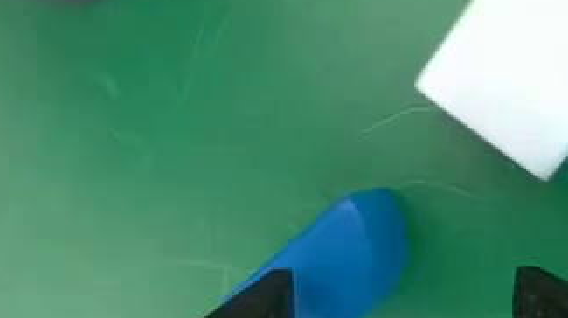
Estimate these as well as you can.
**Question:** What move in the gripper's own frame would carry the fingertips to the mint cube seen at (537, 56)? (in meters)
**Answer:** 0.022 to the right, 0.044 up, 0.002 forward

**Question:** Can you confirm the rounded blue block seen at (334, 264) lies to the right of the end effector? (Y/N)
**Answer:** N

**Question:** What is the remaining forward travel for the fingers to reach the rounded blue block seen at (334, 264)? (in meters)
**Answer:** 0.012

